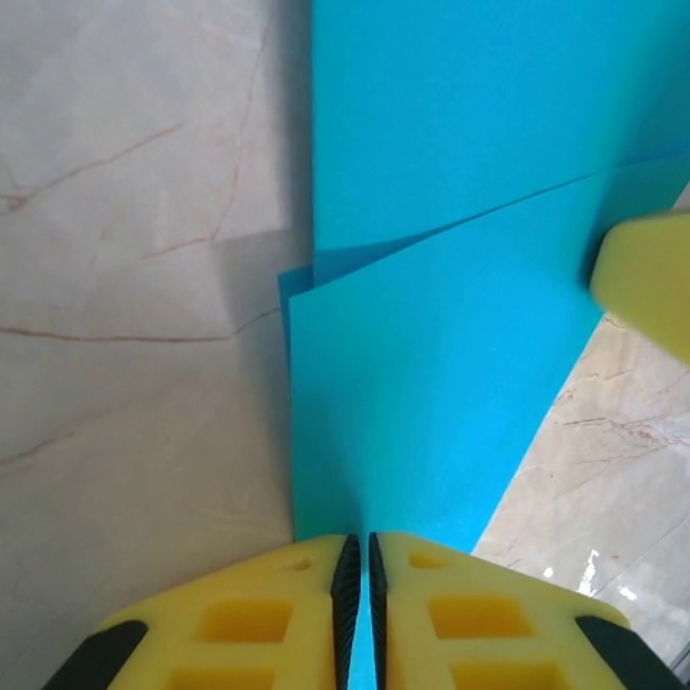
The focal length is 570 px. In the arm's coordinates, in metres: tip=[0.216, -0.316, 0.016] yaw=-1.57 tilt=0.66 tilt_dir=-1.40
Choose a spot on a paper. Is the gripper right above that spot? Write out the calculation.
Paper: at (475, 288)
Going straight down, the gripper lands at: (351, 555)
Offset right in the picture ≈ 0.022 m
Offset up in the picture ≈ 0.043 m
Picture right, in the arm's axes = (cos(yaw), sin(yaw)) = (cos(-1.57), sin(-1.57)) = (0.001, -1.000)
Picture up, in the arm's axes = (-sin(yaw), cos(yaw)) = (1.000, 0.001)
Move = offset right · picture right + offset up · picture up = 0.022 · (0.001, -1.000) + 0.043 · (1.000, 0.001) = (0.043, -0.022) m
Target = tip + move = (0.216, -0.316) + (0.043, -0.022) = (0.259, -0.338) m
Distance to move = √(0.043² + (-0.022)²) = 0.048 m
Lined up (within 0.02 m)? 0.048 ≥ 0.02, so no
